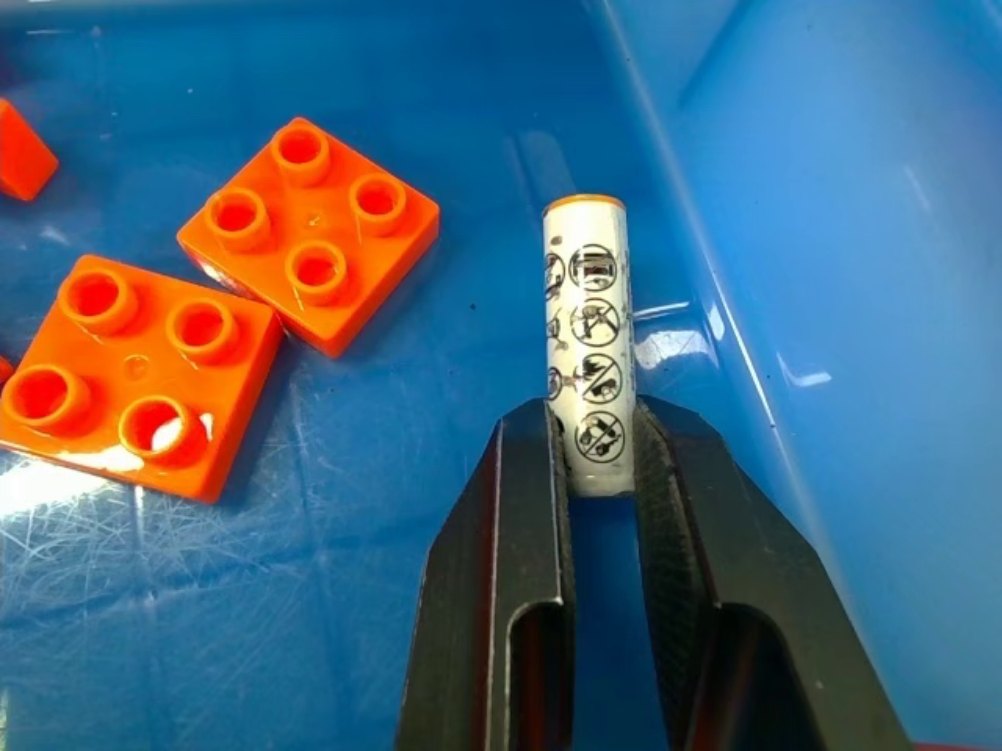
From end to end, how long is the battery? Answer: Approx. 1.9 inches
will need to grip the battery, how wide is it Answer: Approx. 0.5 inches
